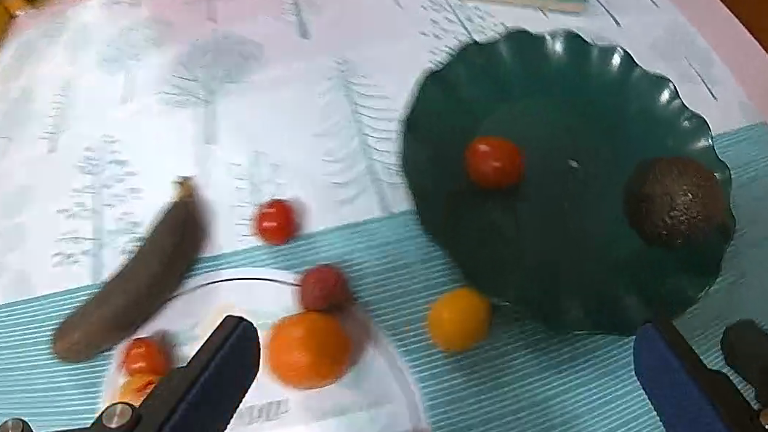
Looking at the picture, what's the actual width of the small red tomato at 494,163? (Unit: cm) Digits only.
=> 3.5
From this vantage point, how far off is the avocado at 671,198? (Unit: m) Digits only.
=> 0.235
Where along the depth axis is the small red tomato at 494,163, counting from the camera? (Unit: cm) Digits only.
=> 26.5
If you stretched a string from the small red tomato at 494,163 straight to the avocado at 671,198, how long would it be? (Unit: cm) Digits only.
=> 10.8
